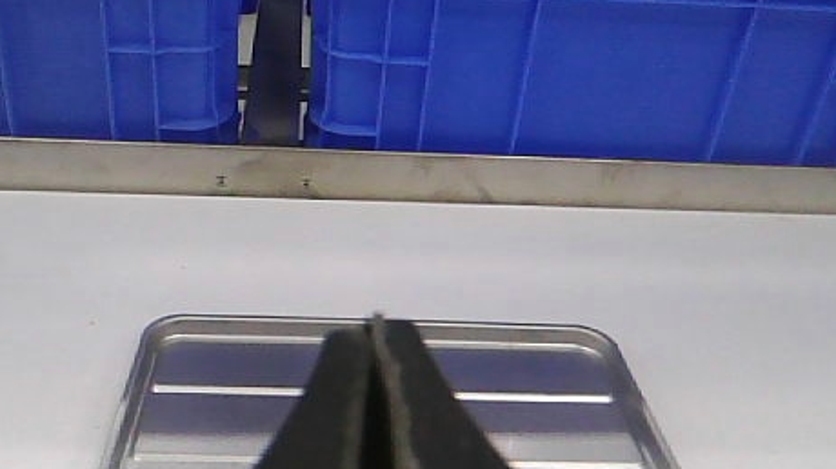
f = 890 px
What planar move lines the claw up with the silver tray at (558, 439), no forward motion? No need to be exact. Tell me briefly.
Jog 9 cm right and 19 cm down.
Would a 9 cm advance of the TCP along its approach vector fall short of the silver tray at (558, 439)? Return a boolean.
True
